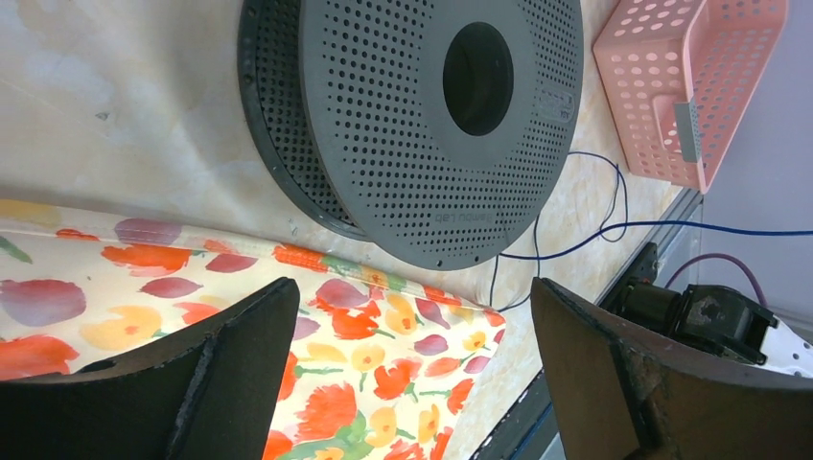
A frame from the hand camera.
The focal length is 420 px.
Moving the floral cloth at <111, 278> over to the pink basket at <682, 50> requires a horizontal shift in the frame to the right.
Looking at the image, the floral cloth at <111, 278> is positioned relative to the pink basket at <682, 50> in this vertical direction: down.
Distance to the camera of the floral cloth at <111, 278>, compared with the pink basket at <682, 50>: closer.
